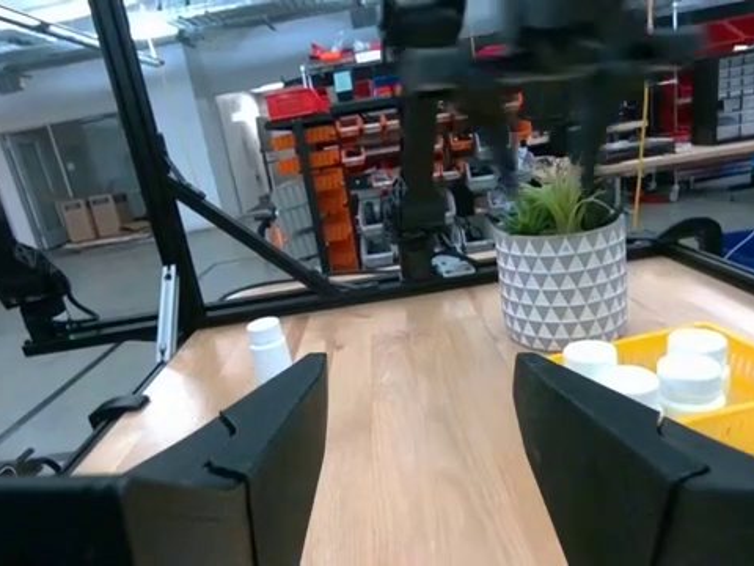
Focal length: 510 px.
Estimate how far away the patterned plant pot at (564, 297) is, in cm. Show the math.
True size ≈ 12.4 cm
Edges: (502, 293), (625, 280)
Size in the image = √((625 - 502)² + (293 - 280)²) = 124 px
Depth = focal length · true size / size in the image = 510 · 12.4 / 124 = 51.0 cm
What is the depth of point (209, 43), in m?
4.787
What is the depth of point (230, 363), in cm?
64.5
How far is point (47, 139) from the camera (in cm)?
482.4
